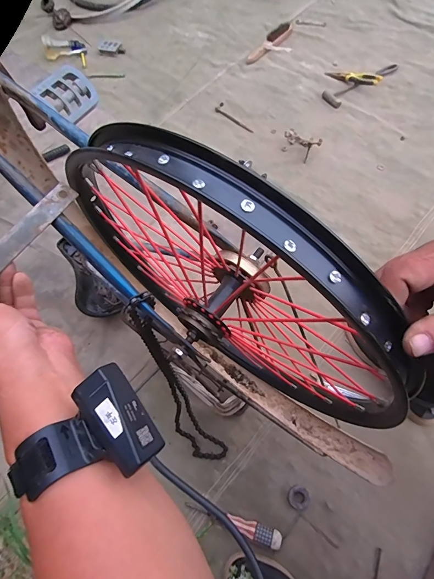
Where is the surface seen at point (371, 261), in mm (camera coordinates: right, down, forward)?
(415, -76, 882)

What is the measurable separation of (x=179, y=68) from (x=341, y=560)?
1.530 meters

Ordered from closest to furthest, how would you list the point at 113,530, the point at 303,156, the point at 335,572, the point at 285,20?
the point at 113,530
the point at 335,572
the point at 303,156
the point at 285,20

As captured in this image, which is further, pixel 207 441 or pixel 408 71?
pixel 408 71

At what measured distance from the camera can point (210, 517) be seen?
660 mm

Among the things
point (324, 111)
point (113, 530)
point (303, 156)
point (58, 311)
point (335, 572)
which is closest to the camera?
point (113, 530)

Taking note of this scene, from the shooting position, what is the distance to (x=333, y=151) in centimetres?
101.2

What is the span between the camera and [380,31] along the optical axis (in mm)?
1262

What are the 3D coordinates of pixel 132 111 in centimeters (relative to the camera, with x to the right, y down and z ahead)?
(-30.6, -64.1, 118.4)

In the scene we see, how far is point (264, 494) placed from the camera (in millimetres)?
662

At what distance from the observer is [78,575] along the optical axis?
0.187m

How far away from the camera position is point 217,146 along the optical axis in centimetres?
111.6

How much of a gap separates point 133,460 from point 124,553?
1.95 inches

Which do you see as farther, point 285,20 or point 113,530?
point 285,20

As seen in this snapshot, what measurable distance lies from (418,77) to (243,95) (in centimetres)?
59.8

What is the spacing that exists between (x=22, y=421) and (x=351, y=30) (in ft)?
5.532

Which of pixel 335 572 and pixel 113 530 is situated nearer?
pixel 113 530

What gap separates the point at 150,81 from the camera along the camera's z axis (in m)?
1.206

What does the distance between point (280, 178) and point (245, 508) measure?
0.849m

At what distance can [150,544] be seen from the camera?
204 millimetres

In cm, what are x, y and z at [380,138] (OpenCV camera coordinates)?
(51.6, -47.5, 103.3)

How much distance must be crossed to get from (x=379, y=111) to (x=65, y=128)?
1089 mm

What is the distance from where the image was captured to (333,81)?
1.195m
